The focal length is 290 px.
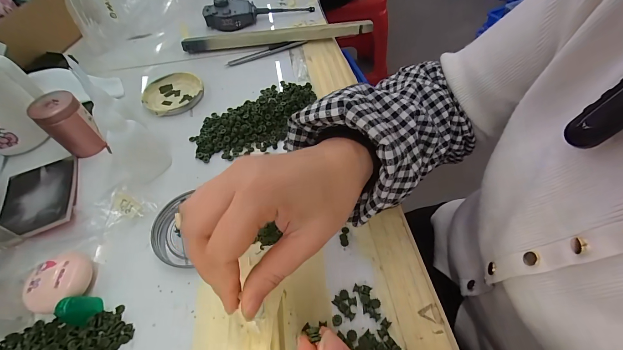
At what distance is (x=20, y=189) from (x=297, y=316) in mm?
331

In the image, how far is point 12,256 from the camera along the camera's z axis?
0.258m

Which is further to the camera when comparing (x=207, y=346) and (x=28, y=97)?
(x=28, y=97)

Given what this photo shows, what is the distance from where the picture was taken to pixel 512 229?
225mm

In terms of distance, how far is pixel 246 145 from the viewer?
33.7 cm

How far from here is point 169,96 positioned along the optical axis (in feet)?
1.314

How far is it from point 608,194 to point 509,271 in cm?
8.8

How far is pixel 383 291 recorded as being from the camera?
0.782ft

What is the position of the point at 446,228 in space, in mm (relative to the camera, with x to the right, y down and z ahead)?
(184, 73, 393)

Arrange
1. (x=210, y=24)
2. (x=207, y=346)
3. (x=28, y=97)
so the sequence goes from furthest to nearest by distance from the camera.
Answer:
(x=210, y=24), (x=28, y=97), (x=207, y=346)

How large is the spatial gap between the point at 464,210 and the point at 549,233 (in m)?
0.174

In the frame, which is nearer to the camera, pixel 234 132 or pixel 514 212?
pixel 514 212

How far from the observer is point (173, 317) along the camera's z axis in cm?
23.5

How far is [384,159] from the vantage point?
18.7 centimetres

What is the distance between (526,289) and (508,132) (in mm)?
129

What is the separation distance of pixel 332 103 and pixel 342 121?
0.045 feet

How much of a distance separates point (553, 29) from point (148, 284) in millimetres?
376

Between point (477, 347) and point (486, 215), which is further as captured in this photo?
point (477, 347)

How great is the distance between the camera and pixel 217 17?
0.477 meters

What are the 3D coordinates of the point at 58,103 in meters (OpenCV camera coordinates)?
(-0.266, -0.075, 0.302)

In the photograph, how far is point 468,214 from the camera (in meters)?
0.358

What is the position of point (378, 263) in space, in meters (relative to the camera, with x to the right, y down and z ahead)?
(0.059, 0.078, 0.251)

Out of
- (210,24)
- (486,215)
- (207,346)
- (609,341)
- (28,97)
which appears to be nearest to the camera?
(609,341)
